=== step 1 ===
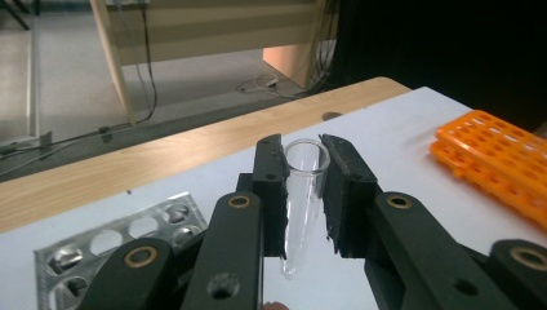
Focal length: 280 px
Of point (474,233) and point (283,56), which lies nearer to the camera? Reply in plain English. Going with point (474,233).
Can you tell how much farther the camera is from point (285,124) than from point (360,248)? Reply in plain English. The gap is 0.39 m.
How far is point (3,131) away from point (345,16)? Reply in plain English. Roughly 1.80 m.
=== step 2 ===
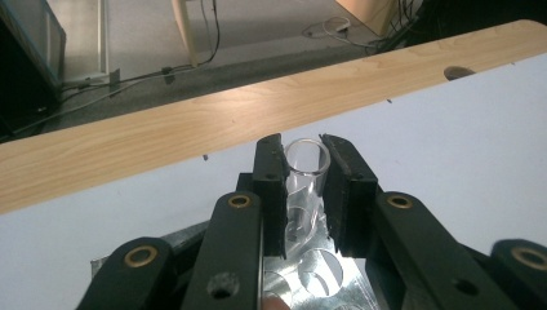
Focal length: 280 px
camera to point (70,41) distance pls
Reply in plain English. It's 1.62 m away.
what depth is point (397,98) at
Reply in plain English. 0.30 m.
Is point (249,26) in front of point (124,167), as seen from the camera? no
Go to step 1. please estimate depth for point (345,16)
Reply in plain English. Looks like 1.37 m.
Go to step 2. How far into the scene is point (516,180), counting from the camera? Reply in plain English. I'd estimate 0.24 m.
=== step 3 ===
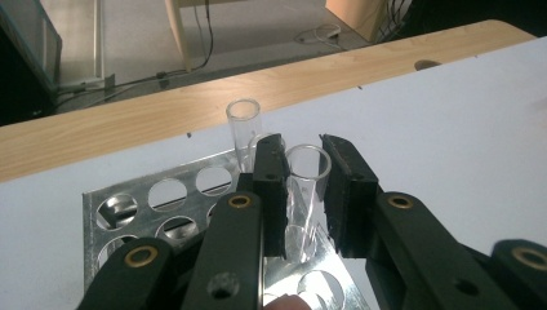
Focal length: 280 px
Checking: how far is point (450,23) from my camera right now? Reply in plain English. 1.21 m, roughly.
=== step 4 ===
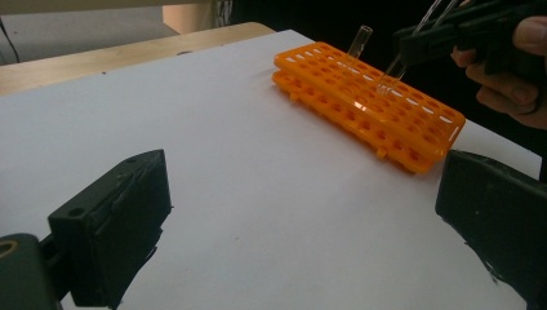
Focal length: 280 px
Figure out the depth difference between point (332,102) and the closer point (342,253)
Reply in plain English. 0.13 m behind.
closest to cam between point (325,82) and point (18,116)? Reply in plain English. Point (18,116).
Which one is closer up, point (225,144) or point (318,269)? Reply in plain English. The nearer one is point (318,269).
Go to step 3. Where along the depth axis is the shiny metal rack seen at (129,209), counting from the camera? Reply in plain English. Depth: 0.13 m.
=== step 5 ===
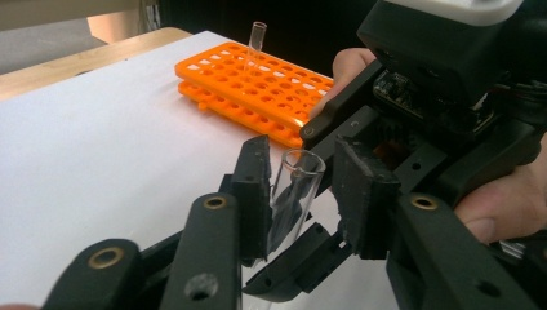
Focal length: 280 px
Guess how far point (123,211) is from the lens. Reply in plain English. 0.24 m.
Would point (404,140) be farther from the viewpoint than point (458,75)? yes
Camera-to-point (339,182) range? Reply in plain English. Somewhere near 0.11 m.
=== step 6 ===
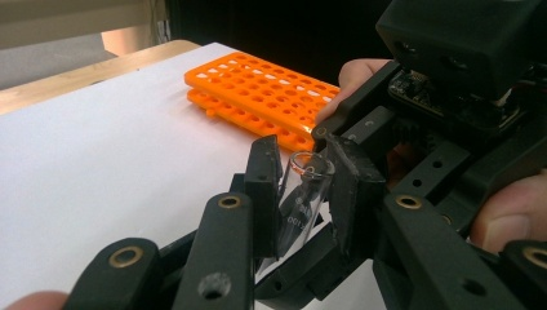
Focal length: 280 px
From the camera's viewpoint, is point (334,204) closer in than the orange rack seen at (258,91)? yes
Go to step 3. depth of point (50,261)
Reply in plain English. Its depth is about 0.19 m.
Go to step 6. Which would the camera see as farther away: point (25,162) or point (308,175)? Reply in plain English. Point (25,162) is the farther one.
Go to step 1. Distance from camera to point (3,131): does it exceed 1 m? yes
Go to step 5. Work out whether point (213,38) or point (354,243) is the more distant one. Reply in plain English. The more distant is point (213,38).
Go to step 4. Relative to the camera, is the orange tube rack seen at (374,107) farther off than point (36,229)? yes
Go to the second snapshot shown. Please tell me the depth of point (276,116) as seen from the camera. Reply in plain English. About 0.31 m from the camera.
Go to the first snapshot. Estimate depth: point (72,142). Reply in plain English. Close to 1.38 m.
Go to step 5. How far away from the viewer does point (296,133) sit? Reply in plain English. Close to 0.32 m.
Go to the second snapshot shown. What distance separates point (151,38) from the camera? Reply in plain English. 1.69 m, roughly.
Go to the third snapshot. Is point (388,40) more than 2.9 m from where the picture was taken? no
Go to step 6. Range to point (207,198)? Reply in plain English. Maybe 0.28 m.
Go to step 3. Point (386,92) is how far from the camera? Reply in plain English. About 0.33 m from the camera.
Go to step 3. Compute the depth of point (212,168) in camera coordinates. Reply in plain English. 0.15 m.
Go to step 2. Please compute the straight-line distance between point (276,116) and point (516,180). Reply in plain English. Just about 0.23 m.
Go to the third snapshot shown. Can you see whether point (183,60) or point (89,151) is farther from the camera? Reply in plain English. Farther: point (183,60)
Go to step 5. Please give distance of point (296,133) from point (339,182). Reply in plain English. Approximately 0.22 m.
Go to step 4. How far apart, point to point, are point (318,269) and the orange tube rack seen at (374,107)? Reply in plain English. Best guess: 0.21 m.
